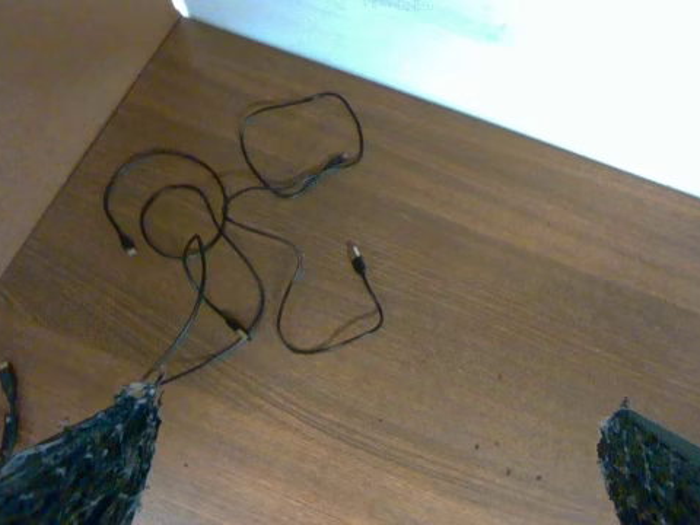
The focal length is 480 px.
Prompt: What's the depth to the spot at (x=697, y=101)?
Response: Somewhere near 0.441 m.

Prompt: what depth is the spot at (x=429, y=388) at
Response: It's 0.489 m away.

Prompt: Which is farther from the spot the photo was taken from, the spot at (x=216, y=353) or the spot at (x=118, y=129)?
Response: Farther: the spot at (x=118, y=129)

Prompt: is the spot at (x=693, y=131) behind the spot at (x=178, y=47) depth-wise
Response: no

Prompt: Find the depth of the spot at (x=442, y=359).
Response: Roughly 0.498 m from the viewpoint.

Prompt: Tell me how far it is between the spot at (x=118, y=129) and the spot at (x=429, y=388).
Response: About 0.482 m, straight-line.

Prompt: Find the real distance, not the image one, between the spot at (x=216, y=353) and the spot at (x=693, y=131).
Response: I'd say 0.558 m.

